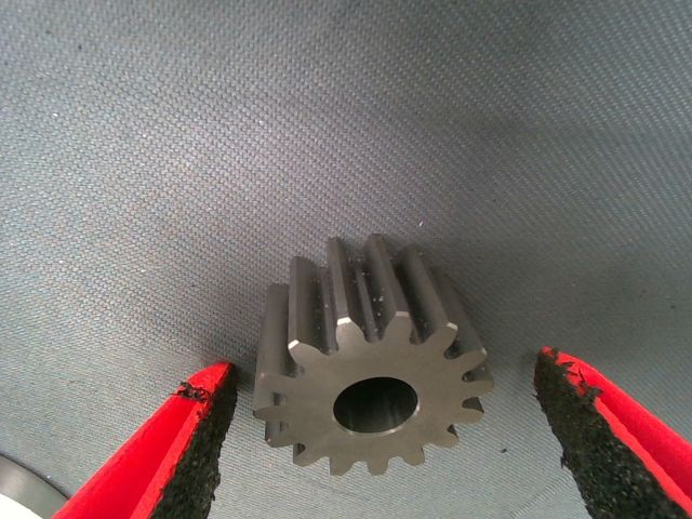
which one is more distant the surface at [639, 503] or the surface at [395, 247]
surface at [395, 247]
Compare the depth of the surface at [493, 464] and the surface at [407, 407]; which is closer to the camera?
surface at [407, 407]
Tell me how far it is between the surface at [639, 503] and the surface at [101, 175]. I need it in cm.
10.6
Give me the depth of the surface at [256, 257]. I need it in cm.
8.7
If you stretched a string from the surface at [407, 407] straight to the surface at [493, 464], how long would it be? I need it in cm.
7.2
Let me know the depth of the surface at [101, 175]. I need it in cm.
7.6
